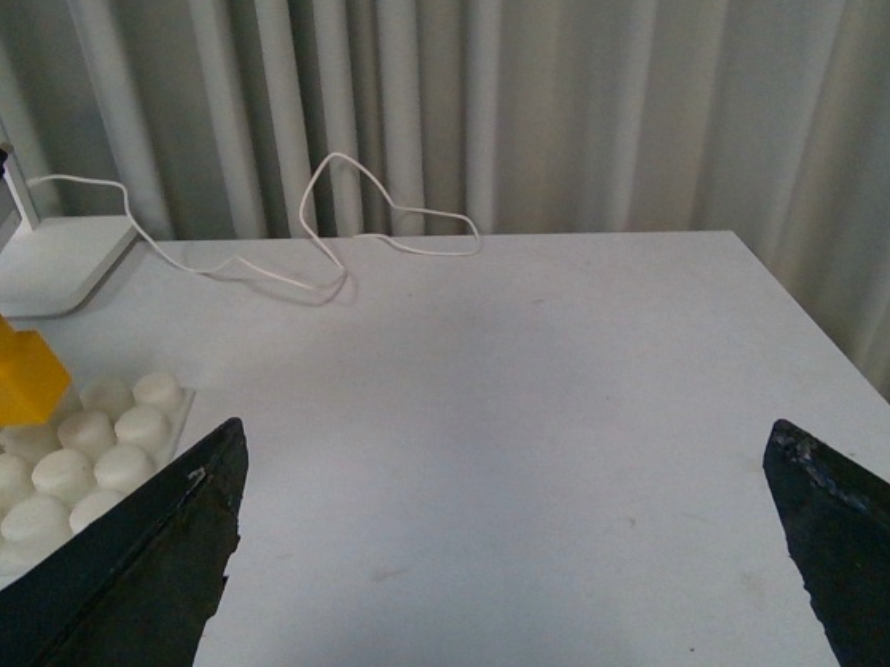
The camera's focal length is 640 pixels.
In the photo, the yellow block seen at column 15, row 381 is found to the left of the gripper.
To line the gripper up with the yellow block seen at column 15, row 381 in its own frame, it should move 0.205m to the left and 0.111m down.
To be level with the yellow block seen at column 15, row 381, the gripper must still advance 0.154m.
